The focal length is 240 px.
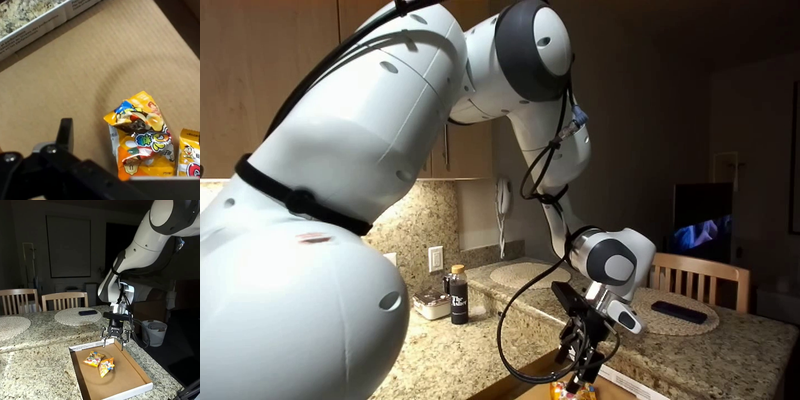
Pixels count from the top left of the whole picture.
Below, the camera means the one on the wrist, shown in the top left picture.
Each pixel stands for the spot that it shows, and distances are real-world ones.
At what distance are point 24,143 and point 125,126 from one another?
0.412 ft

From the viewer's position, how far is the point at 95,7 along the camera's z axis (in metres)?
0.325

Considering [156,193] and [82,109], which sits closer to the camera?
[156,193]

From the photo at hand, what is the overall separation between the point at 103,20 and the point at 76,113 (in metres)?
0.133

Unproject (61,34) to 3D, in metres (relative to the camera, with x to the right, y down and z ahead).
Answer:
(-0.051, -0.087, 0.316)

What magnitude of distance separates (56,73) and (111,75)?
0.240ft

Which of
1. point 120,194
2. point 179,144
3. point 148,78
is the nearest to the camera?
point 120,194

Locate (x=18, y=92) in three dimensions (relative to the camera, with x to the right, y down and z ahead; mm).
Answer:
(-104, -10, 300)

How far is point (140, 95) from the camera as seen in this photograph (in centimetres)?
27.5

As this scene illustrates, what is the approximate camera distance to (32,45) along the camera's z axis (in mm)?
312

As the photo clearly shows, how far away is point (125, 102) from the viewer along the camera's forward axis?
0.890ft

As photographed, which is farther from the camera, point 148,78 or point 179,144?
point 148,78

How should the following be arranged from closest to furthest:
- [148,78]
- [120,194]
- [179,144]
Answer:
1. [120,194]
2. [179,144]
3. [148,78]

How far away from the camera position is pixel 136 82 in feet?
1.016

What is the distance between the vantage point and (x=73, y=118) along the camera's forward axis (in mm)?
297

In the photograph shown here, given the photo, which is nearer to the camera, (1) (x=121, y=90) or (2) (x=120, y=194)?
(2) (x=120, y=194)

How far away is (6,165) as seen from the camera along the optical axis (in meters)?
0.100

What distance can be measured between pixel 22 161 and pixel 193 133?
0.756 ft

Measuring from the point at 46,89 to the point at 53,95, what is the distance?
1.3 cm

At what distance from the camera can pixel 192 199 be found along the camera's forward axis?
0.086m

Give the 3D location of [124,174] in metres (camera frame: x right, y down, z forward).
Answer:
(0.028, 0.085, 0.268)

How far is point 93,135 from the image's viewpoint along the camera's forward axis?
294 millimetres

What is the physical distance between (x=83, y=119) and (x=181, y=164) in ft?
0.418
